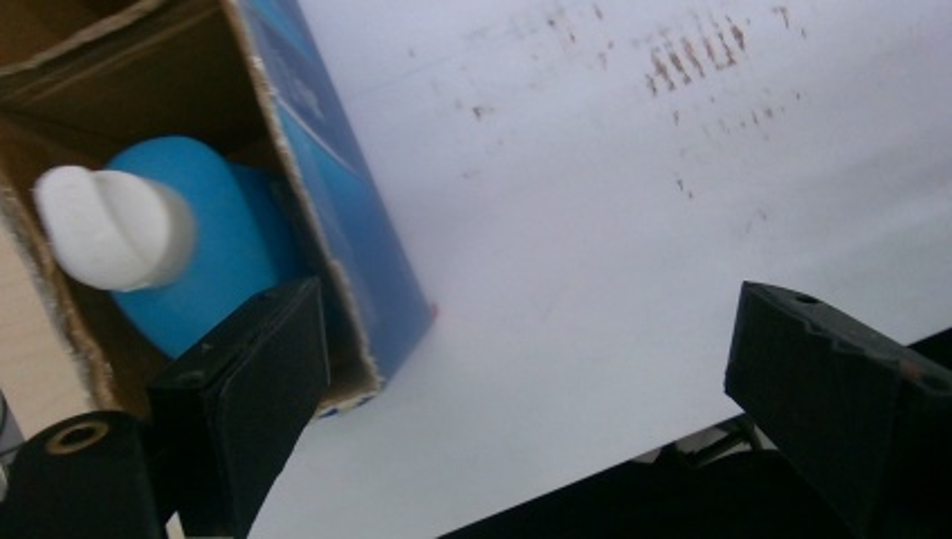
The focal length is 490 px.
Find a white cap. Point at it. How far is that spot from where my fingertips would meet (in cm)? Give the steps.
Where the fingertips would meet: at (517, 302), depth ≈ 11.4 cm
White cap: at (111, 225), depth ≈ 12.5 cm
Forward = object depth - fingertip depth = 12.5 - 11.4 = 1.1 cm
Right of the fingertips ≈ -10.4 cm
Down from the fingertips ≈ -1.9 cm
Distance = sqrt(forward^2 + right^2 + down^2) = sqrt(1.1^2 + (-10.4)^2 + (-1.9)^2) = 10.6 cm
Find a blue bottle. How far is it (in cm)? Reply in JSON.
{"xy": [212, 254], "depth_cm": 15.2}
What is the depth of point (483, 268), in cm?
32.7
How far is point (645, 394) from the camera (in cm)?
33.3
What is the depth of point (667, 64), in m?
0.322
